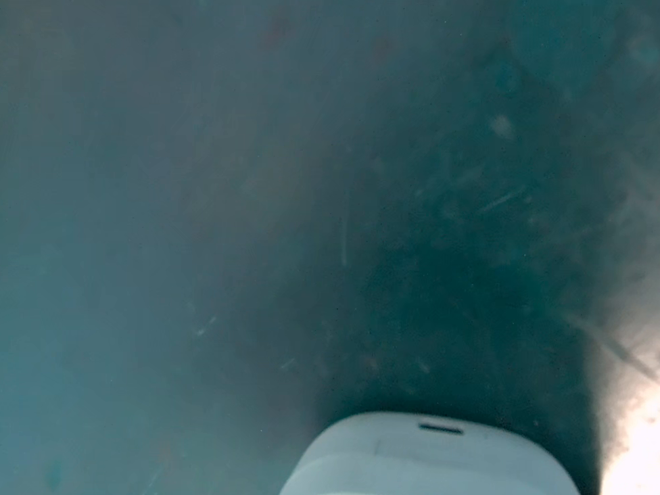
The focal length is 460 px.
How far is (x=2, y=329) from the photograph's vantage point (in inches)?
4.97

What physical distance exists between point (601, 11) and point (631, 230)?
0.03 meters

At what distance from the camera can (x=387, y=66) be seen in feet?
0.24

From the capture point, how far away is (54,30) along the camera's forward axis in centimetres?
9.3

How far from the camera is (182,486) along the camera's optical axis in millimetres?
124

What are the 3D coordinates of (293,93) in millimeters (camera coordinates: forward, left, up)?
(79, 5, 24)

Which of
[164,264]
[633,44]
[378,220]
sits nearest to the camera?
[633,44]

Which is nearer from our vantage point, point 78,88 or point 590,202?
point 590,202

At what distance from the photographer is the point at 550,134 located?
66 mm

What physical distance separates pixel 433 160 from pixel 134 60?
5.5cm

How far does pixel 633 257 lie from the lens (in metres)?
0.07

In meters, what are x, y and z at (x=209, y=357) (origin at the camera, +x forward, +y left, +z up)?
(0.105, 0.025, -0.023)

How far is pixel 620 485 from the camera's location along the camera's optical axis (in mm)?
79

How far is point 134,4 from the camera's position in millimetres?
85

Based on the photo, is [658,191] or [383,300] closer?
[658,191]

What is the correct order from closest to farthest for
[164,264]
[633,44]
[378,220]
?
[633,44] → [378,220] → [164,264]

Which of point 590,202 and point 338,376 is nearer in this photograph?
point 590,202

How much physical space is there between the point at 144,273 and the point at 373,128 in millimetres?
58

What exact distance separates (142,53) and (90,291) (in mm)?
51

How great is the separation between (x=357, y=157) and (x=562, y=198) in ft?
0.11

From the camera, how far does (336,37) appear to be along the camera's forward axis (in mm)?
74

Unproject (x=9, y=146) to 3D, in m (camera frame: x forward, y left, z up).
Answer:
(0.105, 0.062, 0.018)
